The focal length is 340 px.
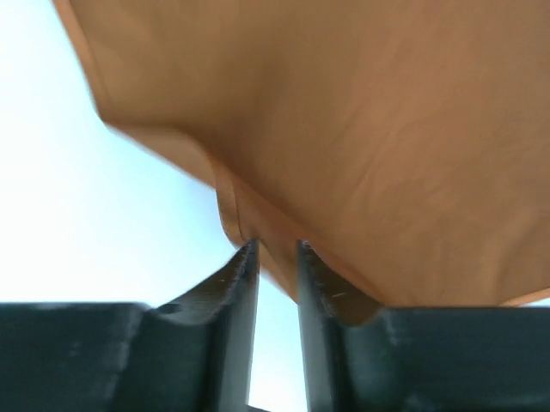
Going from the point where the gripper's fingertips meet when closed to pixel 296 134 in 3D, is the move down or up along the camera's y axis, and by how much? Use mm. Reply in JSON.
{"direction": "up", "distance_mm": 67}

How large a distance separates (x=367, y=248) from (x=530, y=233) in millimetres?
136

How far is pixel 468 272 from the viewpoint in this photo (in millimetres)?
268

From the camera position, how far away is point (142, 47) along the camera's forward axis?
206 mm

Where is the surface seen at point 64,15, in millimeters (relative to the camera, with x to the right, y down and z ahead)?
(-128, -115, 198)

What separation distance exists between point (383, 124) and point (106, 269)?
221mm

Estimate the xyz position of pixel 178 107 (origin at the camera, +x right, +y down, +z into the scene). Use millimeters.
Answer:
(-64, -64, 214)

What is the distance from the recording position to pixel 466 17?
0.730 feet

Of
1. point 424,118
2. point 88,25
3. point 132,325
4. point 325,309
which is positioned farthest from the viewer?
point 424,118

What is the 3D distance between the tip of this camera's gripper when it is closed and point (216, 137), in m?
0.102

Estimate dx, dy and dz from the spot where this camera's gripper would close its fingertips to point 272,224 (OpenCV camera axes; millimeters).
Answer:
(-3, -6, 80)

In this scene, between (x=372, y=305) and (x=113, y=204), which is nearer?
(x=372, y=305)

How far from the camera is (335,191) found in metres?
0.241

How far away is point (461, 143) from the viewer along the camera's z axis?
243 millimetres

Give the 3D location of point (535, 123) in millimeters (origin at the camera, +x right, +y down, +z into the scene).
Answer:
(189, -63, 245)

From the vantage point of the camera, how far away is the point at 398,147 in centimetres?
23.8

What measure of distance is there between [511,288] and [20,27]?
0.396 meters

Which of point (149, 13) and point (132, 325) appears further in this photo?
point (149, 13)

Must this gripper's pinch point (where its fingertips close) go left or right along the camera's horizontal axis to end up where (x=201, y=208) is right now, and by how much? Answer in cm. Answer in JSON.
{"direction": "left", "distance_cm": 5.3}

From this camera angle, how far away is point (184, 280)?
9.62 inches

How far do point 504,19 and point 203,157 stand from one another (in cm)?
22.3

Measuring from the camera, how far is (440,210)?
25.3cm

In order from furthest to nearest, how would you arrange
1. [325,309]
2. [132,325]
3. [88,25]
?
1. [88,25]
2. [325,309]
3. [132,325]

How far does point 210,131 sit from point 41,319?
196mm

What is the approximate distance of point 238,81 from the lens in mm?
217

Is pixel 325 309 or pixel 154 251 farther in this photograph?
pixel 154 251

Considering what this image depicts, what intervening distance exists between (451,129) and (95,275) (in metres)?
0.274
